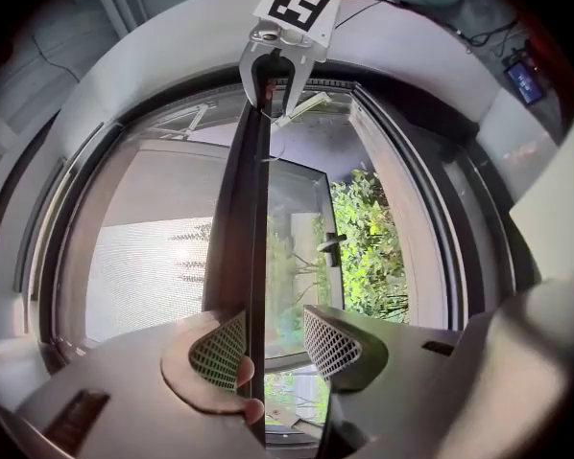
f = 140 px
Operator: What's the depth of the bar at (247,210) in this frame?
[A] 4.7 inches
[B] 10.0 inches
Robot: [A]
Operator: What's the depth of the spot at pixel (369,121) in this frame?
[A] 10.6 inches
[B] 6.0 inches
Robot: [A]
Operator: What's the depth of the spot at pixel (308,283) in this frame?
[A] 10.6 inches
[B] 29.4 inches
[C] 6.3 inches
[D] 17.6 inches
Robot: [D]
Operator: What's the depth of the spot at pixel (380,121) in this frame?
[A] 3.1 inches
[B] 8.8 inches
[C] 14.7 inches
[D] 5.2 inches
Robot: [B]
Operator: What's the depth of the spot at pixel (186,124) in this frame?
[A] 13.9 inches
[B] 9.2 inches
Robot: [A]
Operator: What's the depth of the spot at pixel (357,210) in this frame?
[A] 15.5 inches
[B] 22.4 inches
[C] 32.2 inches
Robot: [B]
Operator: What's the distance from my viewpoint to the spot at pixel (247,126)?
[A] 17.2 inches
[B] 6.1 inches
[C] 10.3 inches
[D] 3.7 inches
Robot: [B]
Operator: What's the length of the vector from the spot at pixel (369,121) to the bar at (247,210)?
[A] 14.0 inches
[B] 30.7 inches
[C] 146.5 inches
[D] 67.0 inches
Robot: [A]
